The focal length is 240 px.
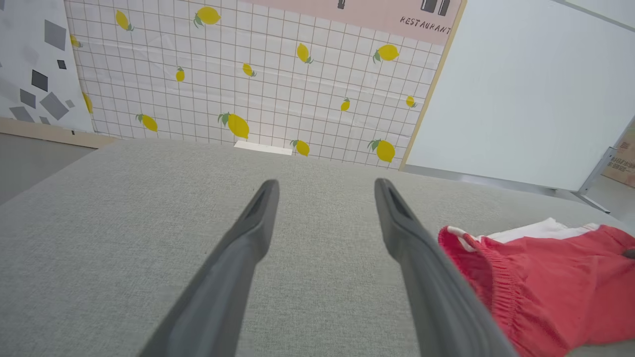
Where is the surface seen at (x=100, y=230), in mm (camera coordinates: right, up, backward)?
(-212, -62, -232)

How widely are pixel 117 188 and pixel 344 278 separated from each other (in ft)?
0.952

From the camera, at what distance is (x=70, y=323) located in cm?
16.1

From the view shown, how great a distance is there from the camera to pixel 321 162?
448 mm

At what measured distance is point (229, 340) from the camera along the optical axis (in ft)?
0.196

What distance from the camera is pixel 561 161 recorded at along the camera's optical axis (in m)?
1.164

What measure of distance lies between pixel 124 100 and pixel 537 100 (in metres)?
1.668

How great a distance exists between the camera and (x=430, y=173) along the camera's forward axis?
1187 mm

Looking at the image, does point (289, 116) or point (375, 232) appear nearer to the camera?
point (375, 232)

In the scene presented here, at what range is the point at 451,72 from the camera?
0.955m

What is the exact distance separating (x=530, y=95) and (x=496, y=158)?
30.4 centimetres

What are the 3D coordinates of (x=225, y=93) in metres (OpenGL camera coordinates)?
(-0.318, 0.267, -0.857)

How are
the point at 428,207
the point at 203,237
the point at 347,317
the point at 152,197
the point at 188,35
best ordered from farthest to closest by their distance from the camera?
the point at 188,35
the point at 428,207
the point at 152,197
the point at 203,237
the point at 347,317

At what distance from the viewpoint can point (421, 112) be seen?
89.3 cm

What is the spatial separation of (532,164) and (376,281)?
54.96 inches

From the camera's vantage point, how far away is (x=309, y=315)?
0.196 m

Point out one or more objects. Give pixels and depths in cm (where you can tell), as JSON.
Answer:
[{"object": "white board", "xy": [521, 84], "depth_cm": 98.0}, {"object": "shorts", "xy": [545, 282]}, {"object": "lemon-print wall panel", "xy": [258, 74], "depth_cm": 82.7}]

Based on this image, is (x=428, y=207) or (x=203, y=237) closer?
(x=203, y=237)
